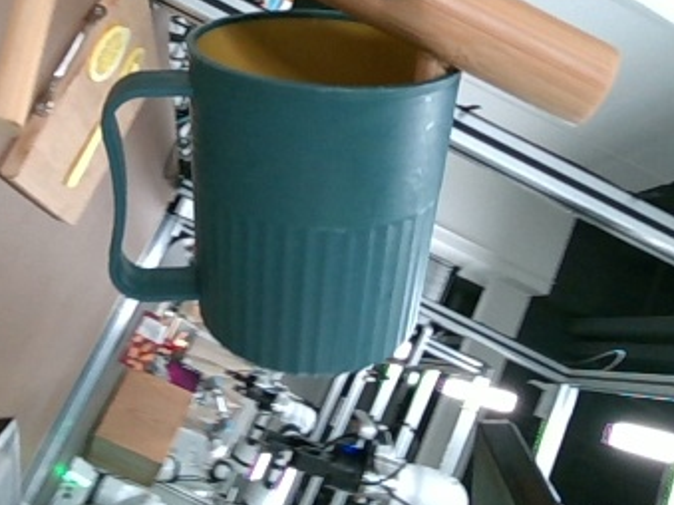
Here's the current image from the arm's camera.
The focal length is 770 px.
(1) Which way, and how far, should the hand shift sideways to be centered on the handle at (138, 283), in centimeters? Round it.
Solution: 4 cm left
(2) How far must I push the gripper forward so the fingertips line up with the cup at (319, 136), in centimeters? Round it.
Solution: 4 cm
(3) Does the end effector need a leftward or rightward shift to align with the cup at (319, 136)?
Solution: right
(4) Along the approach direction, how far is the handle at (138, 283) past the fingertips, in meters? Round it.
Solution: 0.09 m
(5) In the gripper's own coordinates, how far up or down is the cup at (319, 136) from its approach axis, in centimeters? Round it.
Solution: 6 cm up
